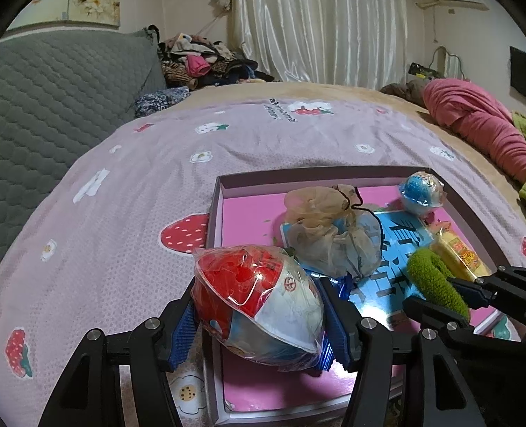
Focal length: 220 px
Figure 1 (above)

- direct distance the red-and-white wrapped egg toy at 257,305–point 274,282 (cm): 1
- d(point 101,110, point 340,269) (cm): 90
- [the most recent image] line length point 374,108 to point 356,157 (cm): 47
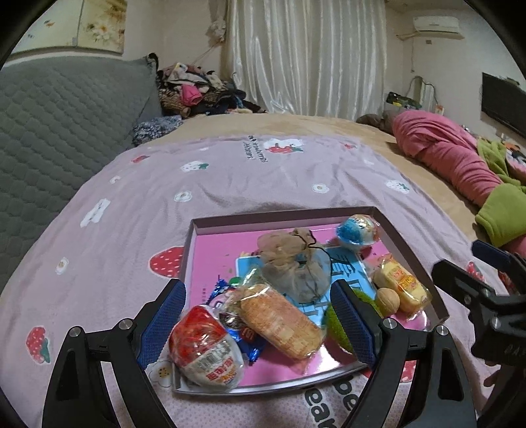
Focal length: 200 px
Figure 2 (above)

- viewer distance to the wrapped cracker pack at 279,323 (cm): 16
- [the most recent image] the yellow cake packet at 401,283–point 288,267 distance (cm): 14
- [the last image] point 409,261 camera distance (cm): 23
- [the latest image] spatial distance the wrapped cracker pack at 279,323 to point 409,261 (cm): 22
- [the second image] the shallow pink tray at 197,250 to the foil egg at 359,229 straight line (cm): 22
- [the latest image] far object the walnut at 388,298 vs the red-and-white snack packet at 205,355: walnut
